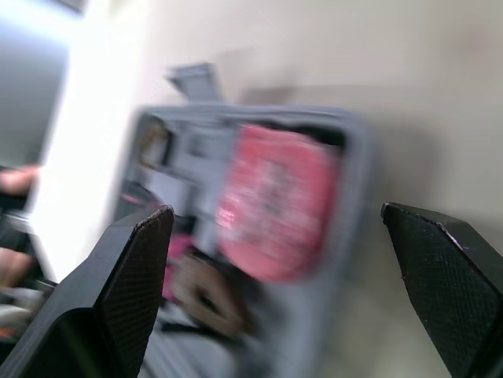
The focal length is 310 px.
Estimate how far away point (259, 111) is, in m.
0.122
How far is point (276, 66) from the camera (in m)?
0.141
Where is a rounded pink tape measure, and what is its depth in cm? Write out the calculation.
Pixel: (274, 200)
Edges: (255, 277), (295, 133)
Span in pixels = √((295 − 255)² + (277 − 133)²) = 149 px
Physical span ≈ 5.1 cm
Distance from the camera = focal length × physical span / span in pixels = 310 × 5.1 / 149 = 10.6 cm
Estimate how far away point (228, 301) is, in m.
0.122
